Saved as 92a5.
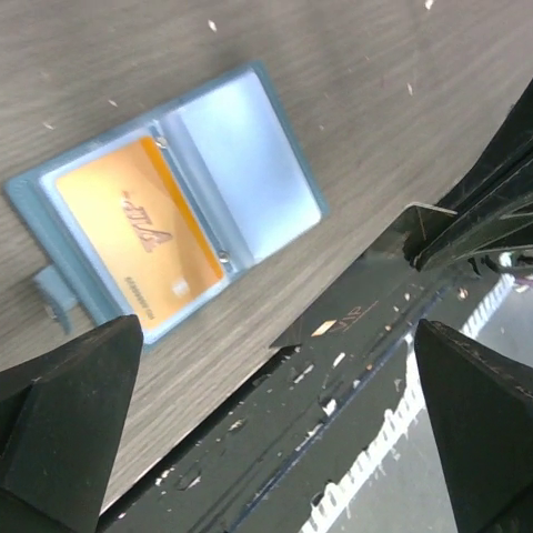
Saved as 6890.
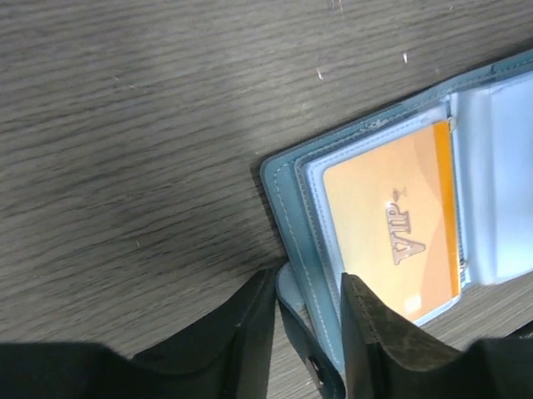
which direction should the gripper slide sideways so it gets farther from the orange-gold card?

left

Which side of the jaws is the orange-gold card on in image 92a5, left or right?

left

